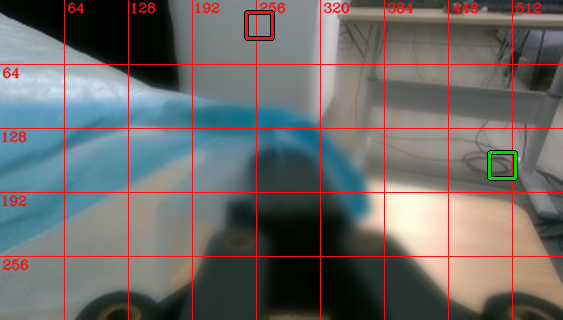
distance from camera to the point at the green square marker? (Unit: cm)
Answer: Around 192 cm.
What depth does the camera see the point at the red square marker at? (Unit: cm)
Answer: Around 176 cm.
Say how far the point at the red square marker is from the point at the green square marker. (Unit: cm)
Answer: Around 134 cm.
